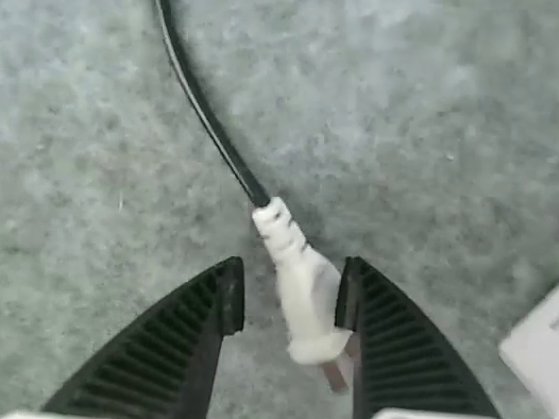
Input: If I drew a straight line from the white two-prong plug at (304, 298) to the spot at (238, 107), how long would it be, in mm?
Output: 50 millimeters.
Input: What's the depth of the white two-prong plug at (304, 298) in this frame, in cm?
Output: 12.2 centimeters.
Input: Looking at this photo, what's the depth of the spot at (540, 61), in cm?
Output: 11.9 centimeters.
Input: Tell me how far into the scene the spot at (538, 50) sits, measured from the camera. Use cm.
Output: 11.8 centimeters.
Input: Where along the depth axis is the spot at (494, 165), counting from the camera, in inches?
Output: 5.0 inches.
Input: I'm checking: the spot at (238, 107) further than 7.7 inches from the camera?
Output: No.
